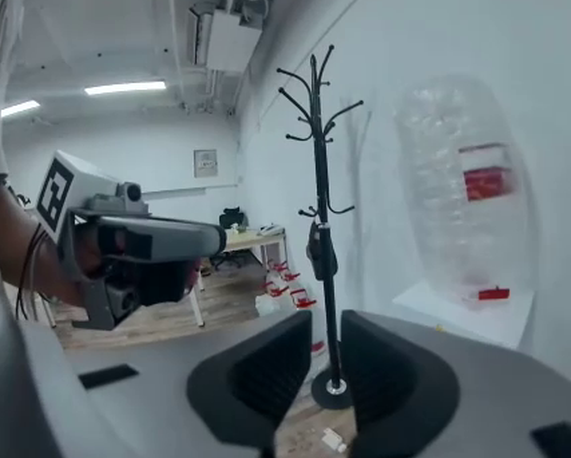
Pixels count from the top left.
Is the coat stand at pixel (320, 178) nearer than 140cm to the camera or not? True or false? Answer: True
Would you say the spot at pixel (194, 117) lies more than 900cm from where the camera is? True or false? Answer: False
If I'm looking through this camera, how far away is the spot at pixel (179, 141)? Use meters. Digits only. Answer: 3.808
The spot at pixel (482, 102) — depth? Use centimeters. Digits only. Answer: 24.9
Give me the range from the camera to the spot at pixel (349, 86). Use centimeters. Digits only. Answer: 88.4
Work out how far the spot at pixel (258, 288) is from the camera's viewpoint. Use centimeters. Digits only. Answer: 262.8
